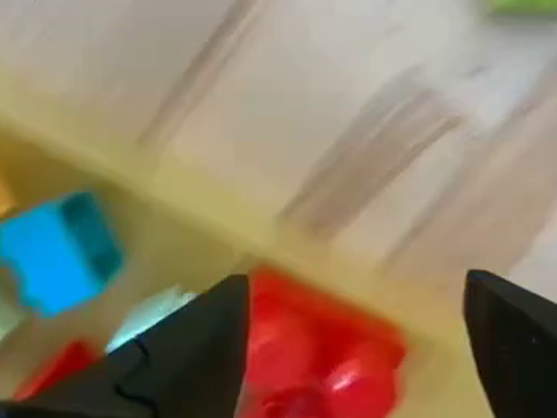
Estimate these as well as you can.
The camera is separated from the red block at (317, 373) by 17.7 centimetres.
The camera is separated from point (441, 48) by 17.9 centimetres.
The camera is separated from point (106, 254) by 17.9 centimetres.
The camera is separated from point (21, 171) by 18.8 centimetres.
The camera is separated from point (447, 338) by 20.5 centimetres.
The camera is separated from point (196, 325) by 8.1 centimetres.
